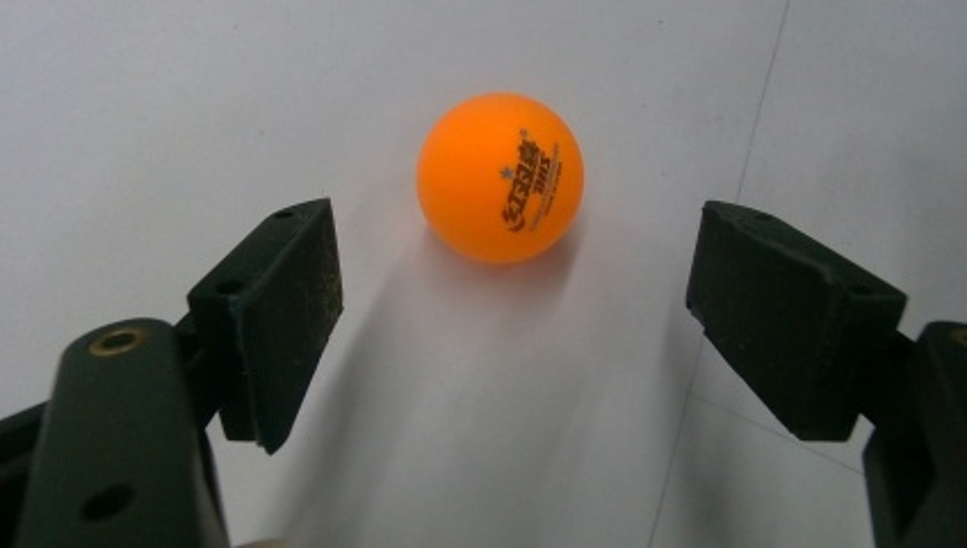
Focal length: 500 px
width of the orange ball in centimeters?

3.6 cm

